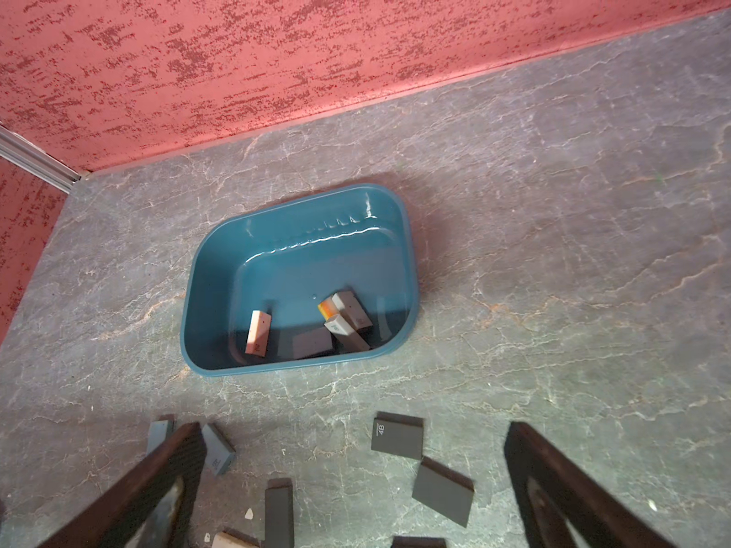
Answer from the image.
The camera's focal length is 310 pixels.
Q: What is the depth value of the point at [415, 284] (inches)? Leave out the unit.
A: 10.2
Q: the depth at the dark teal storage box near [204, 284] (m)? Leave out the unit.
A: 0.344
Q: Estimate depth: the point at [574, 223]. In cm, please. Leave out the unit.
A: 31.0
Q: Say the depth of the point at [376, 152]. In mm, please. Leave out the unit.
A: 411
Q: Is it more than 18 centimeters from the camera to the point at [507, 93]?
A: yep
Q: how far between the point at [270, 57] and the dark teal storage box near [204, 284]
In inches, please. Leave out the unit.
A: 11.9
